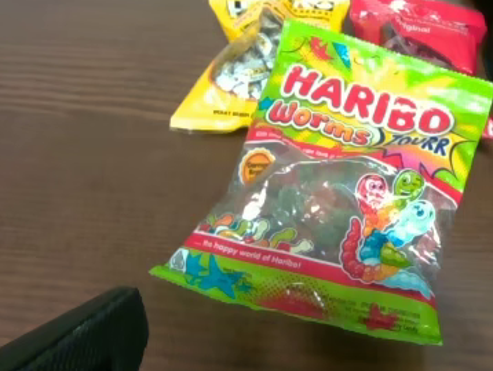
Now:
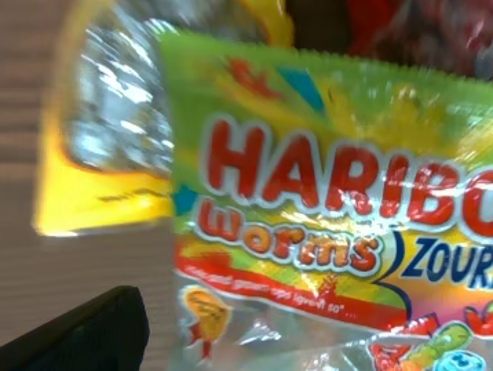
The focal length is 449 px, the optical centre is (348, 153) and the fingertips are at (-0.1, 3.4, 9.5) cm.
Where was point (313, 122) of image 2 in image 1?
[343, 73]
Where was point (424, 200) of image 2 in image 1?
[397, 115]
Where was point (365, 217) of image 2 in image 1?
[364, 119]
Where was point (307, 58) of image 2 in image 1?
[346, 44]
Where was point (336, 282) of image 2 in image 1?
[342, 147]
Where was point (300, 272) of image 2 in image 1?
[323, 136]
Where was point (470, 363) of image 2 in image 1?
[424, 208]
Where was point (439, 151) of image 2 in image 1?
[406, 93]
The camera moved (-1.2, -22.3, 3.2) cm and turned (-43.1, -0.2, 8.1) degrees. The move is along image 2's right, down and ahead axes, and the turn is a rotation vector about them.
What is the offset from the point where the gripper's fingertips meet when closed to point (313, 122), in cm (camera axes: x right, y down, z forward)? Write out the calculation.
In image 1: (343, 73)
Lens distortion: small
Corrected for the turn = (343, 73) rotated by (43.1, 0.2, -8.1) degrees = (288, -442)
Disparity in y = -442 - 122 = -564 px
Pixels from centre = -442 - 153 = -595 px
Depth = (focal length * move down - pixels from centre * move ahead) / disparity = (449 * (-22.3) - (-595) * 3.2) / (-564) = (-10012.7 - (-1904)) / (-564) = -8108.7 / (-564) = 14.4 cm
Right of the camera = (x - centre x) * depth / focal length = (313 - 348) * 14.4 / 449 = -1.1 cm
Down from the camera = (y - centre y) * depth / focal length = (122 - 153) * 14.4 / 449 = -1.0 cm
Offset = (right, down, depth) - fingertips = (-1.1, -1.0, 14.4) - (-0.1, 3.4, 9.5) = (-1.0, -4.4, 4.9) cm
Between the fingers? no
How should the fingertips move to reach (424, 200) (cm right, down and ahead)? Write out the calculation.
In image 1: (397, 115)
Lens distortion: small
Corrected for the turn = (397, 115) rotated by (43.1, 0.2, -8.1) degrees = (381, -356)
Disparity in y = -356 - 200 = -556 px
Pixels from centre = -356 - 153 = -509 px
Depth = (focal length * move down - pixels from centre * move ahead) / disparity = (449 * (-22.3) - (-509) * 3.2) / (-556) = (-10012.7 - (-1628.8)) / (-556) = -8383.9 / (-556) = 15.1 cm
Right of the camera = (x - centre x) * depth / focal length = (424 - 348) * 15.1 / 449 = 2.6 cm
Down from the camera = (y - centre y) * depth / focal length = (200 - 153) * 15.1 / 449 = 1.6 cm
Offset = (right, down, depth) - fingertips = (2.6, 1.6, 15.1) - (-0.1, 3.4, 9.5) = (2.7, -1.8, 5.6) cm
Between the fingers? no
